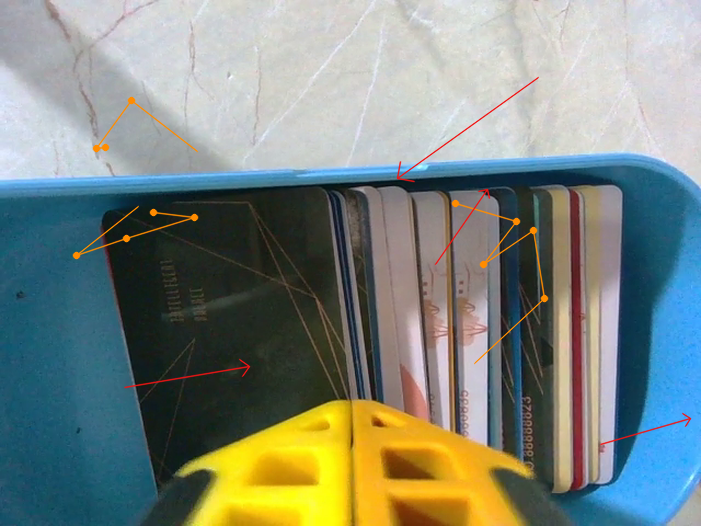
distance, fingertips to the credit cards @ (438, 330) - 3.1 centimetres
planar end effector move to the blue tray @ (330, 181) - 0.4 centimetres left and 5.1 centimetres up
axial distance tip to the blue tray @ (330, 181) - 1.2 centimetres
